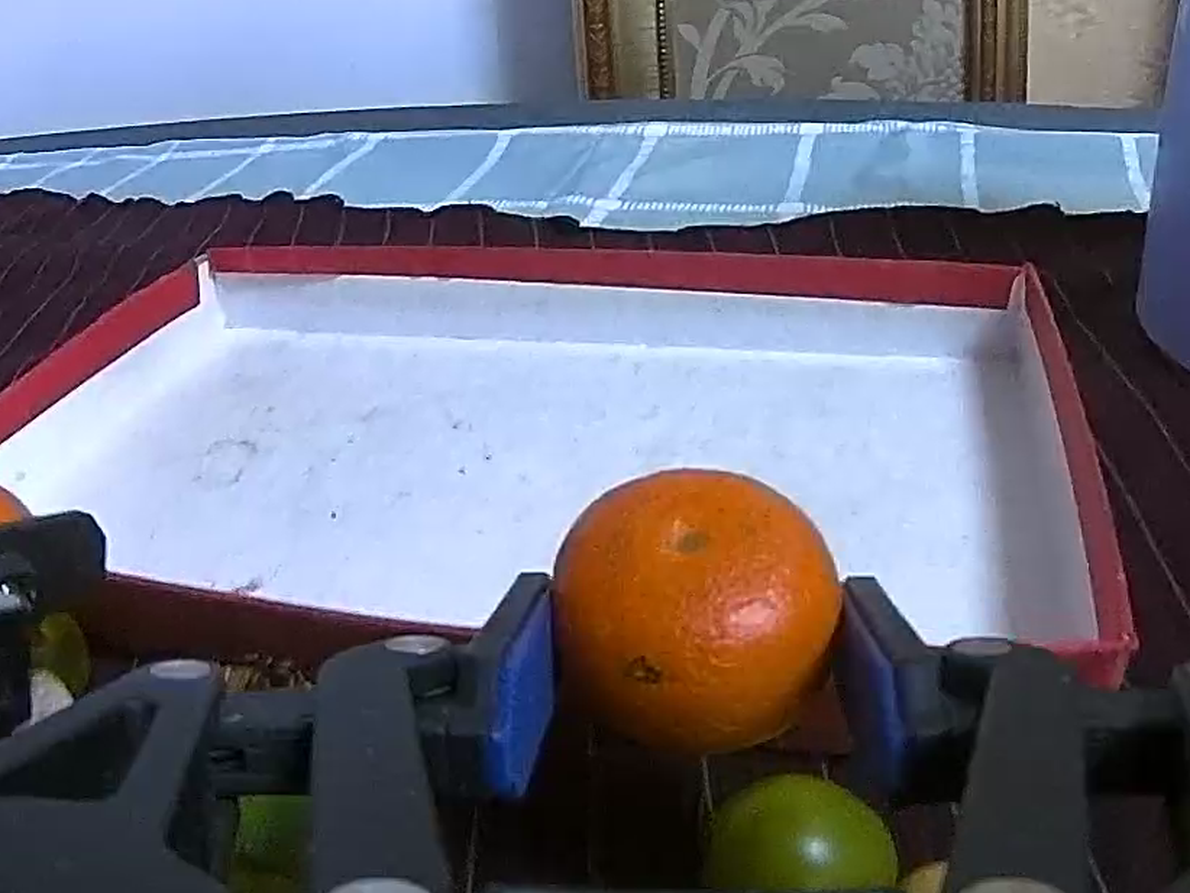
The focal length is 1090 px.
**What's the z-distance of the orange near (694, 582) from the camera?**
12.7cm

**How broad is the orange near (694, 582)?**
3.5cm

